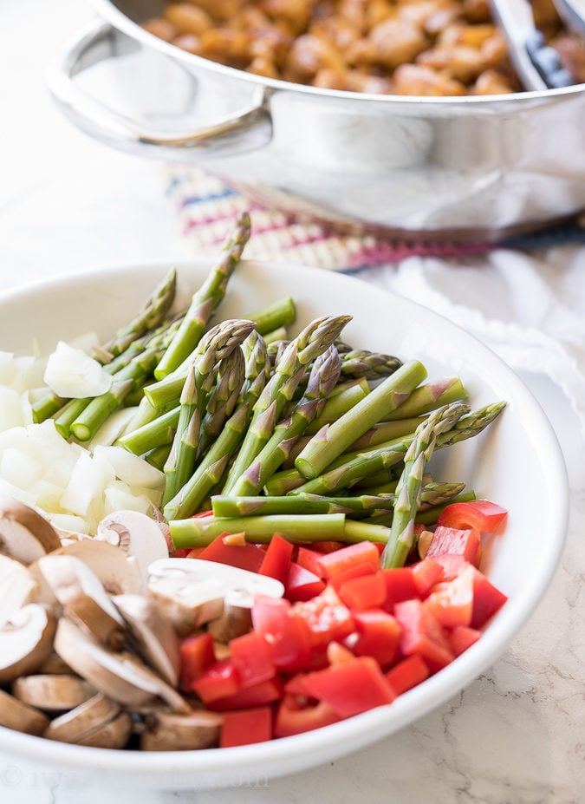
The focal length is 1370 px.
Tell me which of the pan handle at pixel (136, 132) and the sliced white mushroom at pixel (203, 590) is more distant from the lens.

The pan handle.

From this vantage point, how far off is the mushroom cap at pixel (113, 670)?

15.7 inches.

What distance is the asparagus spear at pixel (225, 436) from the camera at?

19.9 inches.

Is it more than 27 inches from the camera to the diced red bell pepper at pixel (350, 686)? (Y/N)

N.

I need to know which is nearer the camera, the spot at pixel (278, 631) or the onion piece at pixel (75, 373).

The spot at pixel (278, 631).

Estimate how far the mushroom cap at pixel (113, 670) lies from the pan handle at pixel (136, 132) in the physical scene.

10.5 inches.

